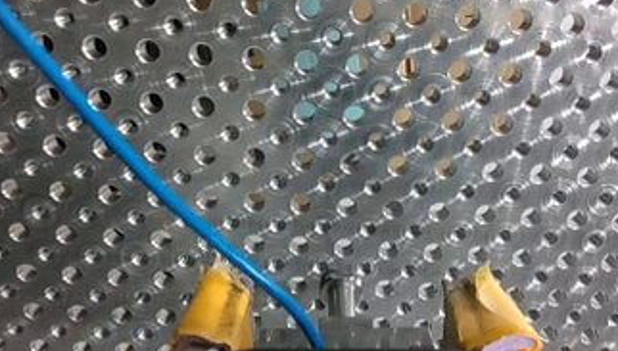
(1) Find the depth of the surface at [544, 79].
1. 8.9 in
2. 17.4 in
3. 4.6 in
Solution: 1. 8.9 in
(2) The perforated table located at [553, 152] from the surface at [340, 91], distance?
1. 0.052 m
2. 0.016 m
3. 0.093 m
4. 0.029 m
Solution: 3. 0.093 m
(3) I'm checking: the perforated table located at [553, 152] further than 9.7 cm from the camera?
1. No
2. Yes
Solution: 2. Yes
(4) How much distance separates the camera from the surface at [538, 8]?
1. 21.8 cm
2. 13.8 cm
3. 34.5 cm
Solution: 1. 21.8 cm
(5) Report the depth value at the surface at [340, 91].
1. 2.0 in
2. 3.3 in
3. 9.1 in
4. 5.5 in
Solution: 3. 9.1 in
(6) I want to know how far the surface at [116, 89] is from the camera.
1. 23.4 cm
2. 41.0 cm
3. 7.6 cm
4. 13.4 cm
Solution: 1. 23.4 cm
